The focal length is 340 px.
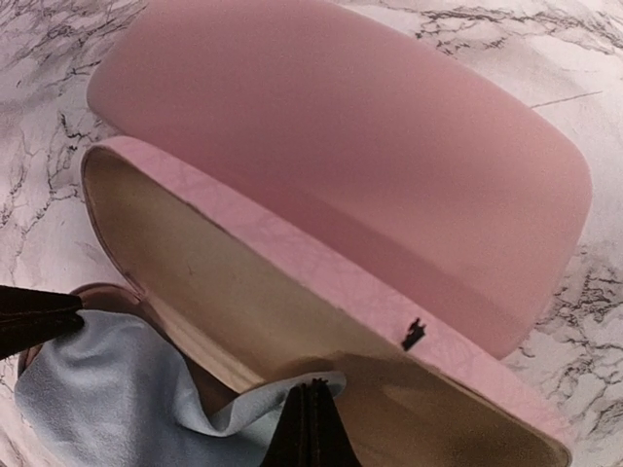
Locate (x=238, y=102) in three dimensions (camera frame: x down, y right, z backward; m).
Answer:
(-0.034, -0.017, -0.083)

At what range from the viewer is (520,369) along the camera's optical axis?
3.70 inches

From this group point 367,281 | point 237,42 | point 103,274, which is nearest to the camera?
point 367,281

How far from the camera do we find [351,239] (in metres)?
0.076

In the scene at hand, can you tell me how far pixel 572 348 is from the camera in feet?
0.296

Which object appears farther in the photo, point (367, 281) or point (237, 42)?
point (237, 42)

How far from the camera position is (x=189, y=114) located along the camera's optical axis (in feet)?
0.281

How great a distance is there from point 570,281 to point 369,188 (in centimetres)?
8.7

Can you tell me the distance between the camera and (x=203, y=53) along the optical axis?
3.45 inches

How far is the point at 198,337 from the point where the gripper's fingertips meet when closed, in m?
0.041

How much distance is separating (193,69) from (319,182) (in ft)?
0.170

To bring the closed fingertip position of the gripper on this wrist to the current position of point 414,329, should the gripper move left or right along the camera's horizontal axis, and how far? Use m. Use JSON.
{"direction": "right", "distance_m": 0.020}

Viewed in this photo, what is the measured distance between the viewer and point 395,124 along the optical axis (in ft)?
0.252

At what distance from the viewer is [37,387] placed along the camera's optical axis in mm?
78

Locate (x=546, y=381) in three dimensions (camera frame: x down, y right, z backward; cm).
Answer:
(5.5, 8.8, -9.1)

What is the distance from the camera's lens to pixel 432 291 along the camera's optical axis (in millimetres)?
72

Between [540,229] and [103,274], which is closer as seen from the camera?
[540,229]

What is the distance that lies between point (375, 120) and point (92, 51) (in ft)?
0.532

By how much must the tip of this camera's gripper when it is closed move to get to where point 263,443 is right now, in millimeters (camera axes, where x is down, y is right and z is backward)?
(17, -14, -1)

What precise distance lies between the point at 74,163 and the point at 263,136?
0.113 metres

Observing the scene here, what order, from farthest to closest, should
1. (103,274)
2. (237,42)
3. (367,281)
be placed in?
(103,274)
(237,42)
(367,281)

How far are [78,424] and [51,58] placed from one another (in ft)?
0.660

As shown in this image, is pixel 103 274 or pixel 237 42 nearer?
pixel 237 42

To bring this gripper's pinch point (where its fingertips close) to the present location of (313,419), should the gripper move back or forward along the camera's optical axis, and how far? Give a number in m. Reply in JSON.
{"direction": "back", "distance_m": 0.020}

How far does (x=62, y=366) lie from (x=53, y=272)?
69 millimetres

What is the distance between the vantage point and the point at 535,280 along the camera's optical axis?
0.227 ft

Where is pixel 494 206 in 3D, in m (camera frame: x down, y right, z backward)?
(-0.006, 0.046, -0.072)
